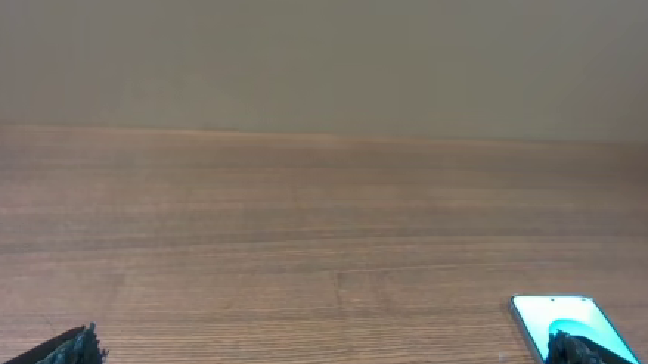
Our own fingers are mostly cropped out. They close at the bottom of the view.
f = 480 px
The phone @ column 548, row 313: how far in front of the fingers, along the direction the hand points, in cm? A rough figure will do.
21 cm

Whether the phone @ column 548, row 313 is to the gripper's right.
Yes

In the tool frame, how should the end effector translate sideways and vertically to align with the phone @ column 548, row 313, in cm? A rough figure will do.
16 cm to the right, then 17 cm down

